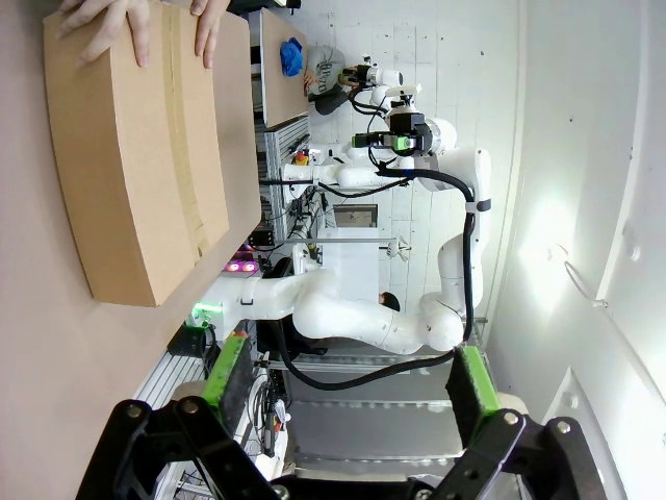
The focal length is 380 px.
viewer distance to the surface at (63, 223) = 36 cm
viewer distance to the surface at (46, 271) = 33 cm
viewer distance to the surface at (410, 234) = 350 cm
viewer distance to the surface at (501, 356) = 354 cm
